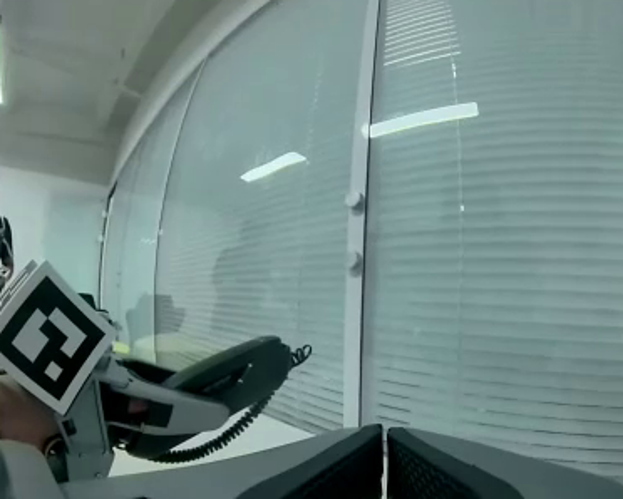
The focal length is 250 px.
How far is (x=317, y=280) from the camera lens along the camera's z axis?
0.47m

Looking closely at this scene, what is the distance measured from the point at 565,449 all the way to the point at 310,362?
1.444 ft

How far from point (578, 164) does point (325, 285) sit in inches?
17.35

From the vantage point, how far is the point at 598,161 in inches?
7.76

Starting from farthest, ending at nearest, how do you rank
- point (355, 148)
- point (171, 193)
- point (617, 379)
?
point (171, 193), point (355, 148), point (617, 379)

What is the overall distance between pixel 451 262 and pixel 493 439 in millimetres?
264

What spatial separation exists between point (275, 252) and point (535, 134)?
0.52m

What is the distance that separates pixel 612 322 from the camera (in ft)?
0.51

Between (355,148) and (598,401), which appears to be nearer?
(598,401)

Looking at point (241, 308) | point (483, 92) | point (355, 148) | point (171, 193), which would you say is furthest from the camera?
point (171, 193)

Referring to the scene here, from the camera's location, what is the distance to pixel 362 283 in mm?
402

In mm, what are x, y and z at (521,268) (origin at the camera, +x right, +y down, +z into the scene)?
(262, 14, 248)

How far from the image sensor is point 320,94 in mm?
575

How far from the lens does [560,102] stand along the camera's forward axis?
0.792ft

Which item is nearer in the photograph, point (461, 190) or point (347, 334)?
point (461, 190)

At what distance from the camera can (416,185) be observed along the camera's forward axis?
14.71 inches

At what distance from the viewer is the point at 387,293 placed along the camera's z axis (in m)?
0.37

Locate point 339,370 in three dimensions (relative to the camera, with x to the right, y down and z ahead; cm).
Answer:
(4.1, 20.9, 40.7)

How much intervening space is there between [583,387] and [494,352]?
0.425 feet

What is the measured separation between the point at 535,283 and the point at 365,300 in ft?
0.83

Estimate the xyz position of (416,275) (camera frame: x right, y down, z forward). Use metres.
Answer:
(0.151, 0.035, 0.347)

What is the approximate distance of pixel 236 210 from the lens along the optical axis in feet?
2.30

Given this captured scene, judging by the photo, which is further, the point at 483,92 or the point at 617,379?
the point at 483,92
